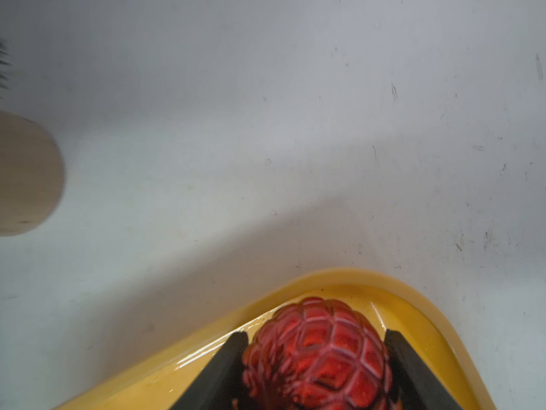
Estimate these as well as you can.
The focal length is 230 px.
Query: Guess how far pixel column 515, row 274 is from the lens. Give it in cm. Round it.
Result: Approx. 13 cm
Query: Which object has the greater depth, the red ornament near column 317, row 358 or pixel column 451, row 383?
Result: Pixel column 451, row 383
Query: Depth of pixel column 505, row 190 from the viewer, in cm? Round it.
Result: Approx. 14 cm
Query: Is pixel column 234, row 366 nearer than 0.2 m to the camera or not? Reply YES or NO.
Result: YES
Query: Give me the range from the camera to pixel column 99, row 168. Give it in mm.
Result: Approx. 170 mm
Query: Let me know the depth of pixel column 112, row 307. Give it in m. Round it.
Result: Approx. 0.16 m
